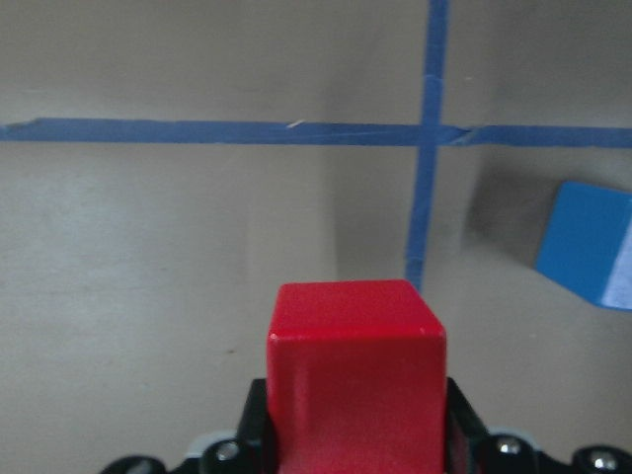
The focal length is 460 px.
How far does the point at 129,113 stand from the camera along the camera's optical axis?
19.9 centimetres

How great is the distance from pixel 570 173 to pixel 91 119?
228 mm

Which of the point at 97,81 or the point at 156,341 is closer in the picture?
the point at 97,81

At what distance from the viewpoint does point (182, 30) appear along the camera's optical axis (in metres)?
0.19

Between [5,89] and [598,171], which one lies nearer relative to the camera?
[5,89]

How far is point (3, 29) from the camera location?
18.5 centimetres

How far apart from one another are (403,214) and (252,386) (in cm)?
11.6

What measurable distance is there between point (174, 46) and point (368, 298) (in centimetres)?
13.4

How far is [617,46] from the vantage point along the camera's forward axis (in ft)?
0.71

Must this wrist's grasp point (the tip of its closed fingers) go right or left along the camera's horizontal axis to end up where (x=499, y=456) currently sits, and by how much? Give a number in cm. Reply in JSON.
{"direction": "right", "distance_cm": 3.0}

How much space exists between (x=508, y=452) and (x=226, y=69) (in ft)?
0.57

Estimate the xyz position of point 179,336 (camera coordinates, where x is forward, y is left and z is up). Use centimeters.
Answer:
(22.8, 6.9, -4.9)

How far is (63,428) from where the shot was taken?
23.4 cm

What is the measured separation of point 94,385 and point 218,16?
0.18 metres

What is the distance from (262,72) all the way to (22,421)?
0.685 ft

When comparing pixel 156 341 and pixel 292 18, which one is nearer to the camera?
pixel 292 18

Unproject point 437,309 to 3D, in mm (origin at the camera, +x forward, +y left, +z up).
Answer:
(242, -63, -38)

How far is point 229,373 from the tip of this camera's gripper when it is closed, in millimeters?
97

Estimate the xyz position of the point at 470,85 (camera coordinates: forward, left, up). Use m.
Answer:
(0.214, -0.071, 0.071)

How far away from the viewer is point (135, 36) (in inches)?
7.53

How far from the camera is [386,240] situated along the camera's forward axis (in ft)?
0.75

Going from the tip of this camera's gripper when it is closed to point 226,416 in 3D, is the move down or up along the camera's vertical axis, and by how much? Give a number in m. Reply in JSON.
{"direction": "down", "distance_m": 0.037}

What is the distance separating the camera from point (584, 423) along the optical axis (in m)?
0.27

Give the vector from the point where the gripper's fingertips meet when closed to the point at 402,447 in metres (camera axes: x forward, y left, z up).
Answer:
(-0.028, -0.013, -0.003)

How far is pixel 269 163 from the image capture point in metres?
0.21
